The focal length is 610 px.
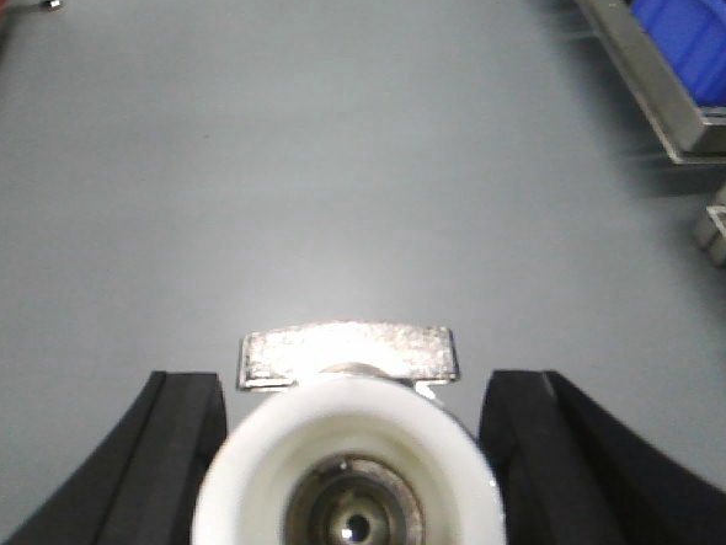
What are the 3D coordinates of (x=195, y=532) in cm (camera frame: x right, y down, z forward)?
(-2.4, 3.7, 8.8)

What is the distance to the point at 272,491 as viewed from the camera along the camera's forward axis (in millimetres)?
97

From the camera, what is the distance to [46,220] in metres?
1.455

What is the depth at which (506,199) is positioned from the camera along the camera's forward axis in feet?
4.958

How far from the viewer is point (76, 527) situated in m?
0.078

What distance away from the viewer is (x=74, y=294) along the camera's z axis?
1336 millimetres

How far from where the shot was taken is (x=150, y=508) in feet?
0.274

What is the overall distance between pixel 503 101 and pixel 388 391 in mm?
1735

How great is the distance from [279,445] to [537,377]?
1.88 inches

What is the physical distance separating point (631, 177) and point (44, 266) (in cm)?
142.6

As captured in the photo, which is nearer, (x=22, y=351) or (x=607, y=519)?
(x=607, y=519)

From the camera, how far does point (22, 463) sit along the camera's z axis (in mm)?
1109

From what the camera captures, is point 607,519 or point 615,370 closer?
point 607,519

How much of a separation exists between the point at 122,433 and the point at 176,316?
1256 millimetres

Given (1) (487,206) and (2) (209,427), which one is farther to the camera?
(1) (487,206)

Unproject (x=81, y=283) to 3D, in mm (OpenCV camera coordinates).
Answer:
(-626, 24, 1354)

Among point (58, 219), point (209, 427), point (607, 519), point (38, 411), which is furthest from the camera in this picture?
point (58, 219)

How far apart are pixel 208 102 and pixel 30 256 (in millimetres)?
630

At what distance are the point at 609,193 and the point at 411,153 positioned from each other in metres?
0.502

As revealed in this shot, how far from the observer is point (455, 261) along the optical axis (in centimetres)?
139.6

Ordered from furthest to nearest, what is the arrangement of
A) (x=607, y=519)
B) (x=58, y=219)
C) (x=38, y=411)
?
(x=58, y=219)
(x=38, y=411)
(x=607, y=519)

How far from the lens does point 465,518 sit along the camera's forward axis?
3.64 inches

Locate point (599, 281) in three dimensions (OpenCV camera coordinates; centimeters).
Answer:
(52.8, 1.9, 137.5)
